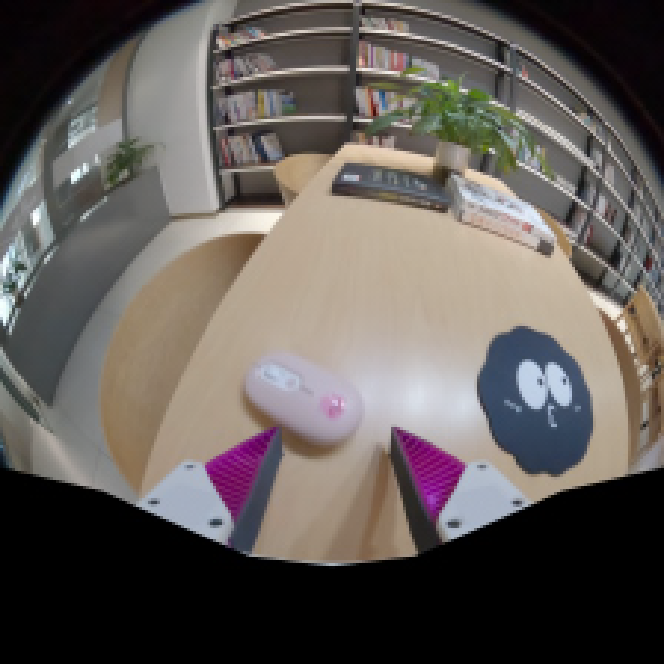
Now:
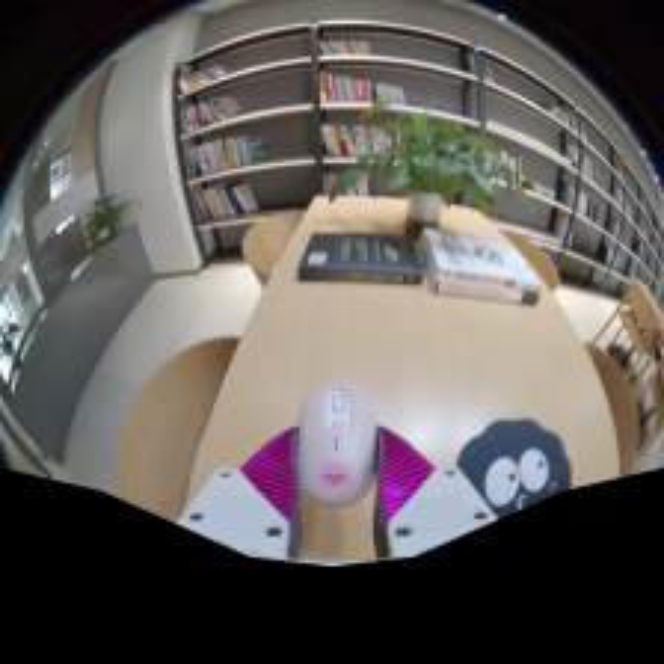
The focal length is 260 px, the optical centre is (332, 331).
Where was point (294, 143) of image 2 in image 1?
[326, 101]
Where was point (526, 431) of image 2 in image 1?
[548, 345]
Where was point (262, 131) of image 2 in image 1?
[295, 88]
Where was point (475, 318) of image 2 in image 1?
[496, 247]
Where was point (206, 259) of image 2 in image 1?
[223, 203]
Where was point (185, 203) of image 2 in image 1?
[209, 147]
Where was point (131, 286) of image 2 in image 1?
[146, 225]
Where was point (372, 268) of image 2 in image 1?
[401, 190]
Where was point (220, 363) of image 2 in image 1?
[239, 258]
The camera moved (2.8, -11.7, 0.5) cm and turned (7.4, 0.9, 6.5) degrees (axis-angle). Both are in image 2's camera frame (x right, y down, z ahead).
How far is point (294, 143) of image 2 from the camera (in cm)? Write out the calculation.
In image 1: (326, 101)
Lens distortion: too large to triangulate
Depth ≈ 160.2 cm
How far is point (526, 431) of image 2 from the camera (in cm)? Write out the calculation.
In image 1: (548, 345)
Lens distortion: too large to triangulate
Depth ≈ 25.9 cm
